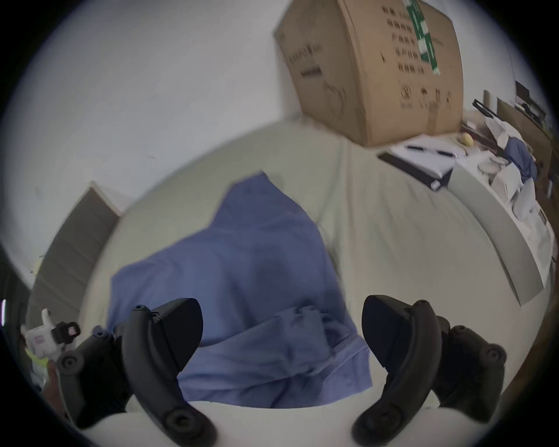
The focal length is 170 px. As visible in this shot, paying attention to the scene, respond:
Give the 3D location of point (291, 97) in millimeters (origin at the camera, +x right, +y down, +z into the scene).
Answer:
(67, -681, 723)

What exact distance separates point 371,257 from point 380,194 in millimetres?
126

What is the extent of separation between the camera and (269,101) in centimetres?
72.3

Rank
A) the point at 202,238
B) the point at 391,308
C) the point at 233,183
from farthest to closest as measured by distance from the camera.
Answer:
1. the point at 233,183
2. the point at 202,238
3. the point at 391,308

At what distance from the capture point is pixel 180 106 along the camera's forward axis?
0.63 meters

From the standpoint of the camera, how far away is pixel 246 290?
0.20 m

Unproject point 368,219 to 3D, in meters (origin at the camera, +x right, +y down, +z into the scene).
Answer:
(0.133, -0.007, 0.226)

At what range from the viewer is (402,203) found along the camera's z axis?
22.1cm

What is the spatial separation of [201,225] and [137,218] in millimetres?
556

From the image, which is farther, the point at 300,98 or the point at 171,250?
the point at 300,98

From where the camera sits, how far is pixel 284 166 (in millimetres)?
405

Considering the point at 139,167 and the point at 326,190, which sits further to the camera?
the point at 139,167

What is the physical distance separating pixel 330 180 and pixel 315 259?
179 millimetres

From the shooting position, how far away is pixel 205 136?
776 millimetres

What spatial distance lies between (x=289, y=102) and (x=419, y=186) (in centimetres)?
80.6

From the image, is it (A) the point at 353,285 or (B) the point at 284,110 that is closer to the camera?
(A) the point at 353,285

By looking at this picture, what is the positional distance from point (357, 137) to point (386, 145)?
0.08 metres

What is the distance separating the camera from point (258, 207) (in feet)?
0.99

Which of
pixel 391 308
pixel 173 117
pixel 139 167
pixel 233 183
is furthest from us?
pixel 139 167

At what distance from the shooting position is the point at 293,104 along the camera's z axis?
0.75 metres

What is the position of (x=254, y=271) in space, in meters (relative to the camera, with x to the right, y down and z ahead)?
(-0.034, 0.065, 0.217)

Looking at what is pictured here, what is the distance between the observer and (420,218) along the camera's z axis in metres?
0.19

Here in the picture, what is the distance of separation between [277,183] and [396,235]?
0.26 metres
